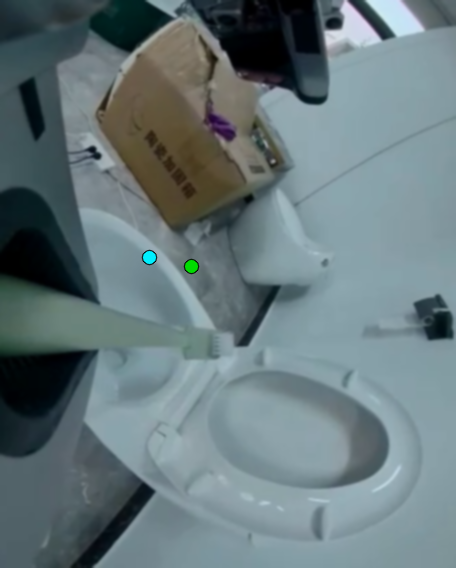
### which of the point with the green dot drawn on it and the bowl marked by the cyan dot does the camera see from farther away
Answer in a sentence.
The more distant is the point with the green dot drawn on it.

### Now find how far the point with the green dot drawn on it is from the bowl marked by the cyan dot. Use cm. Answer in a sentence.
That's roughly 69.9 centimetres.

